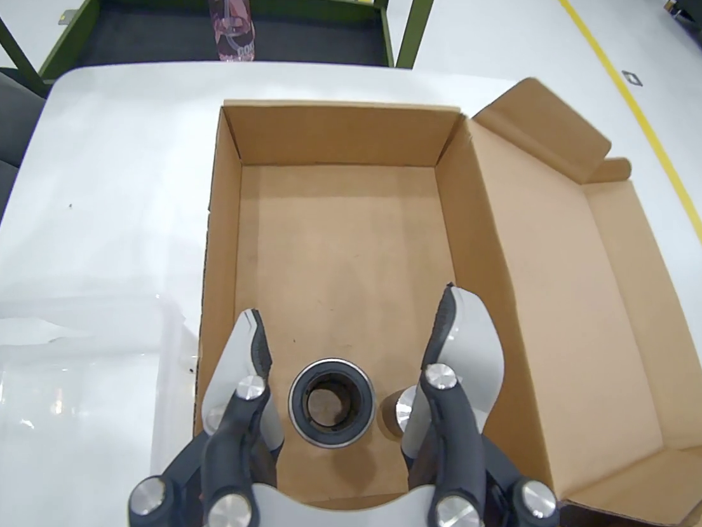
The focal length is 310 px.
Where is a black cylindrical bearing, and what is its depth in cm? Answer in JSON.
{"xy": [338, 376], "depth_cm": 19.3}
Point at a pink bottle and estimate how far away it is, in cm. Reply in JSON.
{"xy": [230, 14], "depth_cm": 54.0}
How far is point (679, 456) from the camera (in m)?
0.247
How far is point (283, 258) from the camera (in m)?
0.279
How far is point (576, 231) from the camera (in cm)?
30.6
